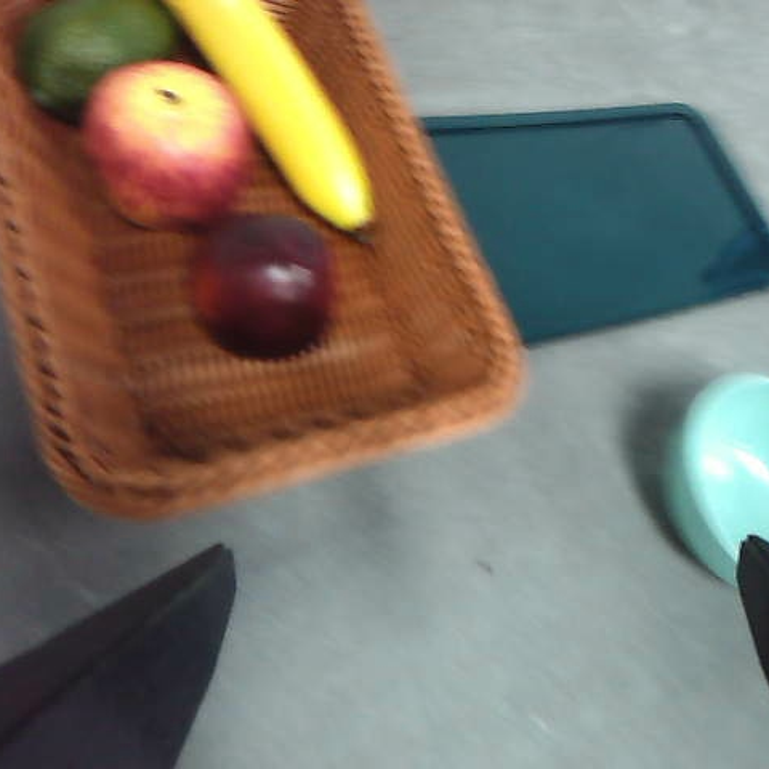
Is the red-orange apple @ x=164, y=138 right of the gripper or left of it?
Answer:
left
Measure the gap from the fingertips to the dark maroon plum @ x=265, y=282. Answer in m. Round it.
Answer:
0.22 m
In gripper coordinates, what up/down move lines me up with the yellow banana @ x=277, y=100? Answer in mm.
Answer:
77 mm up
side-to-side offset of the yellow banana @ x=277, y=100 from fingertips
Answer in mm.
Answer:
106 mm to the left
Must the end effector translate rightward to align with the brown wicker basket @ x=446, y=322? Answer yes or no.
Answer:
no
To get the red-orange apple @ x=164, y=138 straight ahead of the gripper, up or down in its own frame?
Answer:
up
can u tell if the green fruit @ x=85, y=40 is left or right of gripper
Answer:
left
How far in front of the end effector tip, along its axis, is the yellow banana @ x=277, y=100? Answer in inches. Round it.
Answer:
11 in
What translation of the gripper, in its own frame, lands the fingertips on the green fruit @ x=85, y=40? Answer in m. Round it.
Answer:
0.18 m to the left, 0.10 m up, 0.26 m forward
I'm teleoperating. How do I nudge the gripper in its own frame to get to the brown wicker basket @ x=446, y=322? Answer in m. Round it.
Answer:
0.02 m to the left, 0.03 m down, 0.24 m forward
